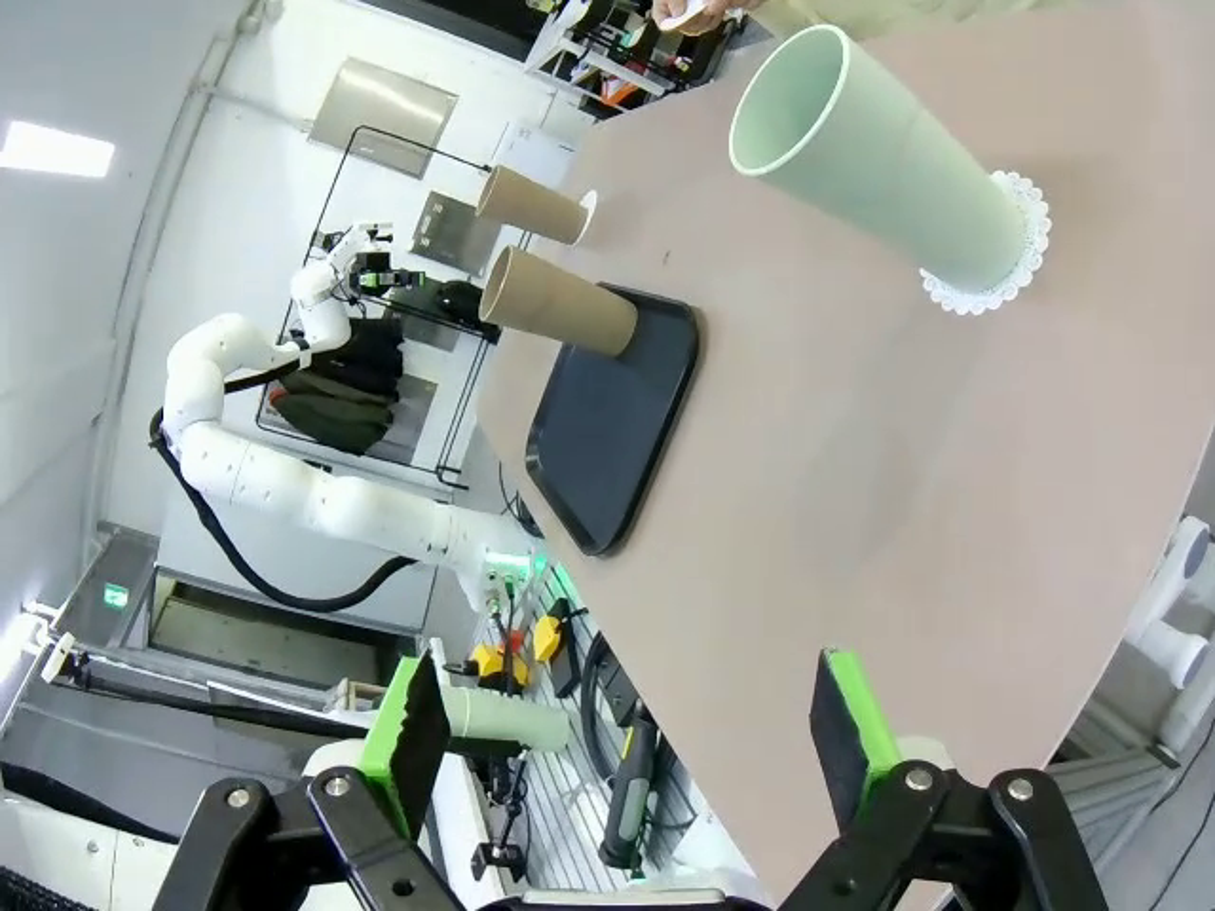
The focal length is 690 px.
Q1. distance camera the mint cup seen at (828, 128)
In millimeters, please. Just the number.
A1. 251

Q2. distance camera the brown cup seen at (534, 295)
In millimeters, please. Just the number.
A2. 679

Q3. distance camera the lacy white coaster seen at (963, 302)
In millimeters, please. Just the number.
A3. 358

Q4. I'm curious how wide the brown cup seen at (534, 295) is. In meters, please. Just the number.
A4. 0.069

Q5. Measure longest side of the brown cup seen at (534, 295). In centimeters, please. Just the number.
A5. 17.1

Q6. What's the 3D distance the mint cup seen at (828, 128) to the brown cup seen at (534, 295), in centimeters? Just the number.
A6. 46.2

